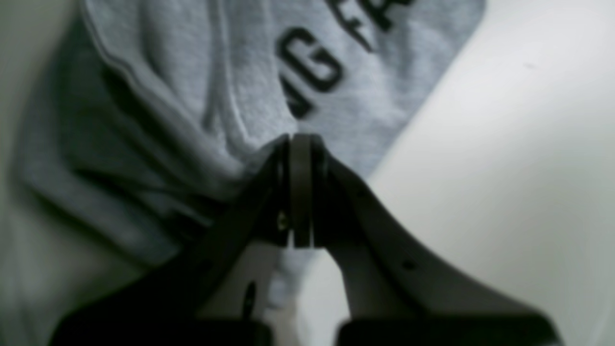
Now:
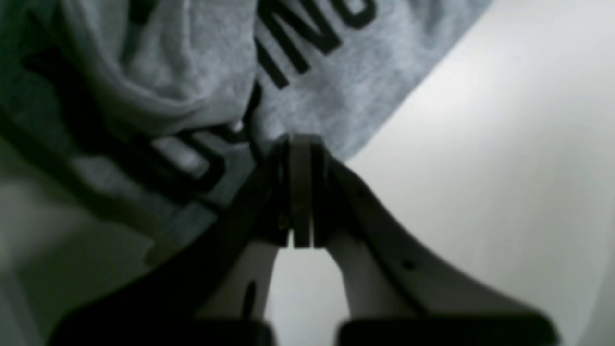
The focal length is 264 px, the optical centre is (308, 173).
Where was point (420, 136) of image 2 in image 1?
[431, 171]
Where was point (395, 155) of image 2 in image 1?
[406, 195]
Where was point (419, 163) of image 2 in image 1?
[435, 199]
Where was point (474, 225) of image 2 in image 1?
[518, 259]
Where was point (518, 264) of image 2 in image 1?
[590, 301]
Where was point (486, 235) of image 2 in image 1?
[537, 269]
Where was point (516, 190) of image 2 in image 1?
[568, 213]
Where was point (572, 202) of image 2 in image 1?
out of view
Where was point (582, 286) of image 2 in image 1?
out of view
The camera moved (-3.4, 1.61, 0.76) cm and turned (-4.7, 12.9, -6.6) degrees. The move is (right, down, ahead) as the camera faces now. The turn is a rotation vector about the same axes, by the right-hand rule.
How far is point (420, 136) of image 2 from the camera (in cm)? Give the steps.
Match in image 1: (431, 171)
Lens distortion: small
Corrected for the turn = (431, 171) rotated by (4.7, -12.9, 6.6) degrees = (365, 160)
Disparity in x = 365 - 420 = -55 px
Pixels from centre = 365 - 308 = 57 px
Depth = (focal length * move right - pixels from centre * move ahead) / disparity = (264 * (-3.4) - 57 * 0.76) / (-55) = (-897.6 - 43.32) / (-55) = -940.92 / (-55) = 17.1 cm
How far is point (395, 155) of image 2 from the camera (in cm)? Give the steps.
Match in image 1: (406, 195)
Lens distortion: small
Corrected for the turn = (406, 195) rotated by (4.7, -12.9, 6.6) degrees = (341, 180)
Disparity in x = 341 - 395 = -54 px
Pixels from centre = 341 - 308 = 33 px
Depth = (focal length * move right - pixels from centre * move ahead) / disparity = (264 * (-3.4) - 33 * 0.76) / (-54) = (-897.6 - 25.08) / (-54) = -922.68 / (-54) = 17.1 cm
